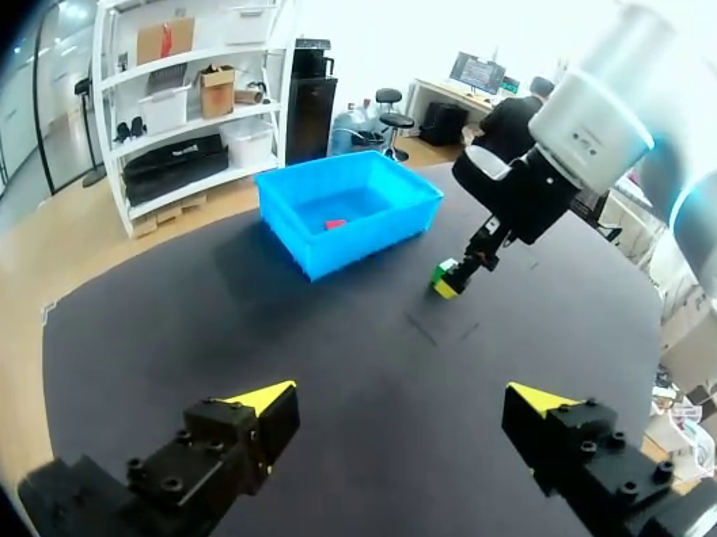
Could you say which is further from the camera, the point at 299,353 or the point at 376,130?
the point at 376,130

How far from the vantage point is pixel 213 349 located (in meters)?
0.266

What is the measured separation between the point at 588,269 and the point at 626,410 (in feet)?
1.064

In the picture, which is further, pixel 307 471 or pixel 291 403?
pixel 307 471

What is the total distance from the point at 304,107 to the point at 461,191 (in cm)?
164.7

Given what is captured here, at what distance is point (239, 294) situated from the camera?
0.320 m

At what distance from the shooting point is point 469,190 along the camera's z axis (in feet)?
0.818

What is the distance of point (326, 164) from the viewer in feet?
1.425

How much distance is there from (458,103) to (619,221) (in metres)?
2.075

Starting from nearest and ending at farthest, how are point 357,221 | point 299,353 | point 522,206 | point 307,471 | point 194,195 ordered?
1. point 307,471
2. point 522,206
3. point 299,353
4. point 357,221
5. point 194,195

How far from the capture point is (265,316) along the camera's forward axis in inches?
11.95

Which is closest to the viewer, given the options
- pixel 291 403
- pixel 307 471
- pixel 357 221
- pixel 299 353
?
pixel 291 403

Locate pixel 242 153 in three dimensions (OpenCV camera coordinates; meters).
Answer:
(-0.753, -0.722, 1.608)

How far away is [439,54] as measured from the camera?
223.9 cm

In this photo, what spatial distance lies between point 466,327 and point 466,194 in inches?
14.00

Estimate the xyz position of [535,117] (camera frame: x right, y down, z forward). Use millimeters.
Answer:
(144, -133, 184)

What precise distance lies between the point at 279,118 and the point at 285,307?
169.7 cm

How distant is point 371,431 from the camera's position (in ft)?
0.748

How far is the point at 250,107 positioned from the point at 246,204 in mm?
587

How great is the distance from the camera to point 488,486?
7.39 inches

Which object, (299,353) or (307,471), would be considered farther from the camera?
(299,353)

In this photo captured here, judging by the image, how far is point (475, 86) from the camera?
7.625 ft

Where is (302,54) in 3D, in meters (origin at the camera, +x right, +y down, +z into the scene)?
(-0.454, -1.488, 1.565)
